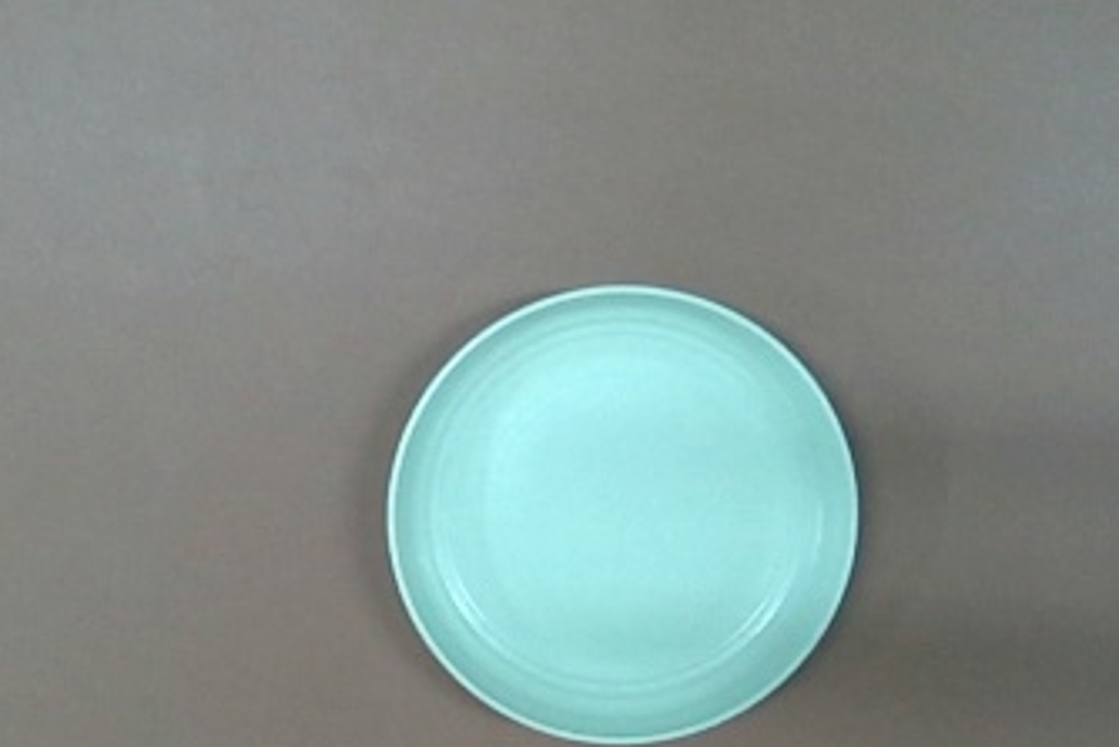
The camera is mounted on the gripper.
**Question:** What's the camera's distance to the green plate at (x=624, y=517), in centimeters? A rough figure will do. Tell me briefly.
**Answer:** The z-distance from the camera to the green plate at (x=624, y=517) is 57cm.

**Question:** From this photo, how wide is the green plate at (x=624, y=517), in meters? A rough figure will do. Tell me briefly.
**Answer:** The real width of the green plate at (x=624, y=517) is roughly 0.20m.

